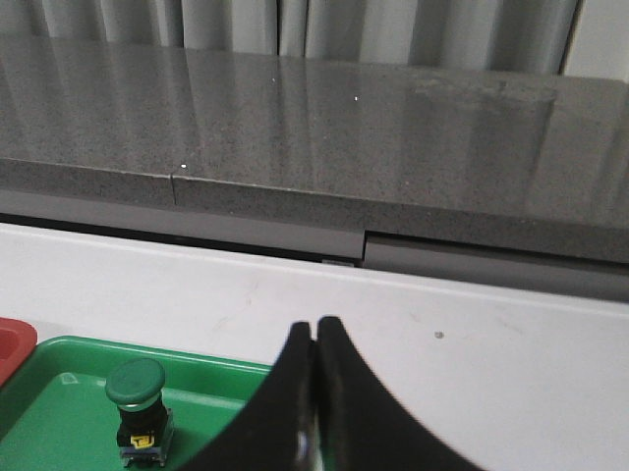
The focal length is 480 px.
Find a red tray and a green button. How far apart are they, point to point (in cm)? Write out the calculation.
Red tray: pixel (18, 336), depth ≈ 42.3 cm
Green button: pixel (136, 382), depth ≈ 32.8 cm
Gap in the image plane ≈ 13.6 cm
Depth gap = 42.3 - 32.8 = 9.5 cm
Total distance = √(gap in the image plane² + depth gap²) = √(13.6² + 9.5²) = 16.6 cm
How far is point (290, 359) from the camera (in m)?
0.09
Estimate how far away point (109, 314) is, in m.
0.49
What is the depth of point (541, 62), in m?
0.96
